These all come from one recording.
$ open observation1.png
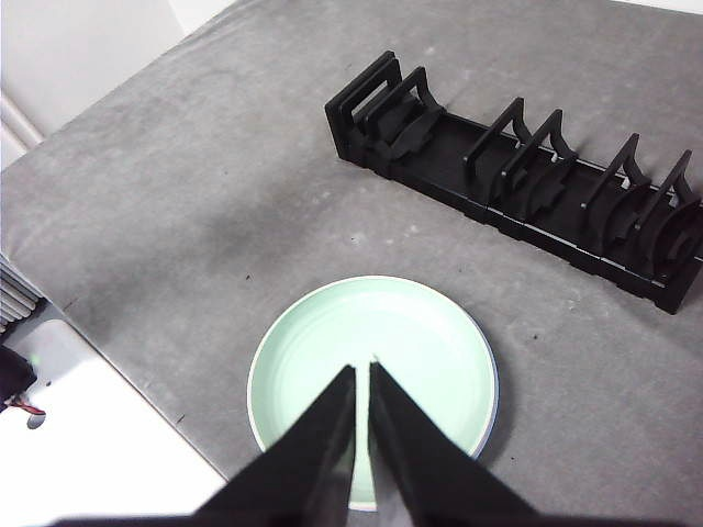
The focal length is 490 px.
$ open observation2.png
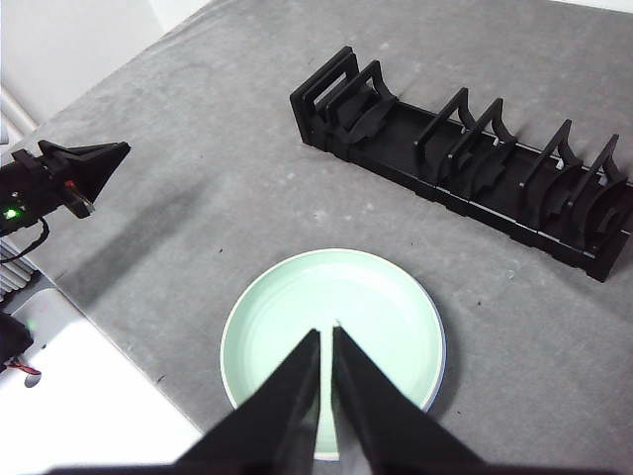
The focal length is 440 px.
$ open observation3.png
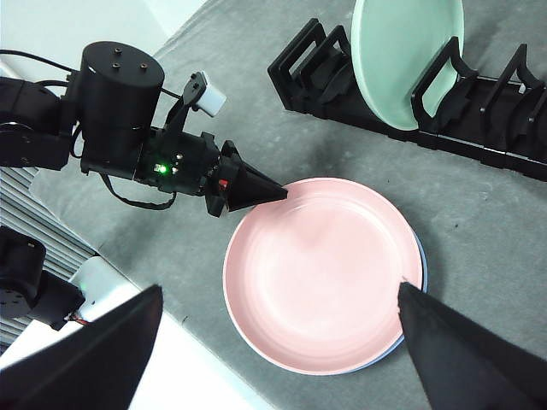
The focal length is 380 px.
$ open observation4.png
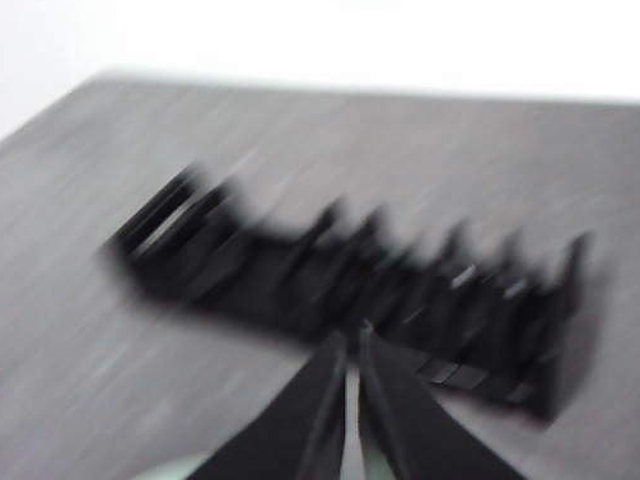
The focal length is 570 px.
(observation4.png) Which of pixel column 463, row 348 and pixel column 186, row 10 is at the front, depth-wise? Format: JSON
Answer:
{"estimate": "pixel column 463, row 348"}
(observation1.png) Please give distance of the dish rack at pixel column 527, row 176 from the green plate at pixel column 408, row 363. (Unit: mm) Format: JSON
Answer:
{"estimate_mm": 232}
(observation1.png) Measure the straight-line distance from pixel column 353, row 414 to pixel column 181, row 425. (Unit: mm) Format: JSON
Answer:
{"estimate_mm": 408}
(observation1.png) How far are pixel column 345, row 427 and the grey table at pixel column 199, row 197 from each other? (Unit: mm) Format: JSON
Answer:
{"estimate_mm": 590}
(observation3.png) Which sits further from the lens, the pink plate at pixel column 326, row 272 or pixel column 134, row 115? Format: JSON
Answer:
{"estimate": "pink plate at pixel column 326, row 272"}
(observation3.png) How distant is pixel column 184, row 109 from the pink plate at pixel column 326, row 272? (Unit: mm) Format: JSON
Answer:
{"estimate_mm": 227}
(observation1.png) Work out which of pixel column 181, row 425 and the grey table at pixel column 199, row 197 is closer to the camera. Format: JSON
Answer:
{"estimate": "pixel column 181, row 425"}
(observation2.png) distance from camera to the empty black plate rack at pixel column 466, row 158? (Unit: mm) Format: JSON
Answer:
{"estimate_mm": 508}
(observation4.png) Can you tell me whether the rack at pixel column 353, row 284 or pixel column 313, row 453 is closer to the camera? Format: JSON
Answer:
{"estimate": "pixel column 313, row 453"}
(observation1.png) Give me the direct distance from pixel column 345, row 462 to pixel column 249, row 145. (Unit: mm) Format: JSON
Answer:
{"estimate_mm": 629}
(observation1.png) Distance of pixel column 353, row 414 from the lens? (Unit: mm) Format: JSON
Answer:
{"estimate_mm": 103}
